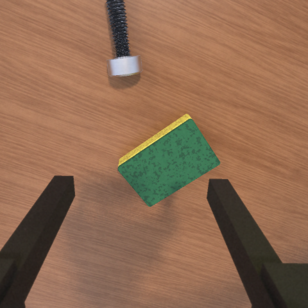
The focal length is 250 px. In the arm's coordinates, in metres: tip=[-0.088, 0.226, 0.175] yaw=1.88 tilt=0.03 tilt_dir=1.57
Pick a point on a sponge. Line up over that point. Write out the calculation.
Sponge: at (168, 161)
Spot straight below the gripper: (139, 128)
Error right in the picture ~ 0.030 m
Error up in the picture ~ -0.025 m
Picture right, in the arm's axes = (cos(yaw), sin(yaw)) = (cos(1.88), sin(1.88)) = (-0.304, 0.953)
Picture up, in the arm's axes = (-sin(yaw), cos(yaw)) = (-0.953, -0.304)
Move = error right * picture right + error up * picture up = 0.030 * (-0.304, 0.953) + (-0.025) * (-0.953, -0.304) = (0.015, 0.036) m
Target = tip + move = (-0.088, 0.226) + (0.015, 0.036) = (-0.073, 0.262) m
Distance to move = sqrt(0.015**2 + 0.036**2) = 0.039 m
Lined up before moving (within 0.02 m)? 0.039 >= 0.02, so no
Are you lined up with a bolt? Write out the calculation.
Bolt: at (124, 59)
Spot straight below the gripper: (139, 128)
Error right in the picture ~ -0.013 m
Error up in the picture ~ 0.068 m
Picture right, in the arm's axes = (cos(yaw), sin(yaw)) = (cos(1.88), sin(1.88)) = (-0.304, 0.953)
Picture up, in the arm's axes = (-sin(yaw), cos(yaw)) = (-0.953, -0.304)
Move = error right * picture right + error up * picture up = -0.013 * (-0.304, 0.953) + 0.068 * (-0.953, -0.304) = (-0.061, -0.033) m
Target = tip + move = (-0.088, 0.226) + (-0.061, -0.033) = (-0.149, 0.193) m
Distance to move = sqrt((-0.061)**2 + (-0.033)**2) = 0.069 m
Lined up (within 0.02 m)? 0.069 >= 0.02, so no
